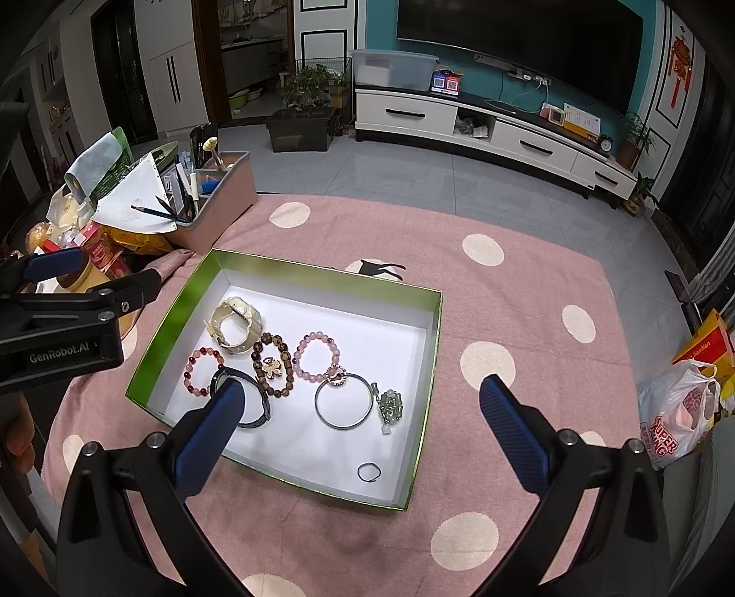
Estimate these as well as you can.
the point at x=445, y=476 depth (from camera) = 23.5 centimeters
the point at x=417, y=494 camera range = 22.5 centimeters
camera-to-point at x=399, y=217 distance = 46.3 centimeters
the point at x=469, y=491 camera depth = 22.3 centimeters
distance from camera to the point at x=375, y=532 = 20.1 centimeters
camera range to the point at x=489, y=221 = 119.7 centimeters
distance from camera to the point at x=432, y=172 = 143.1 centimeters
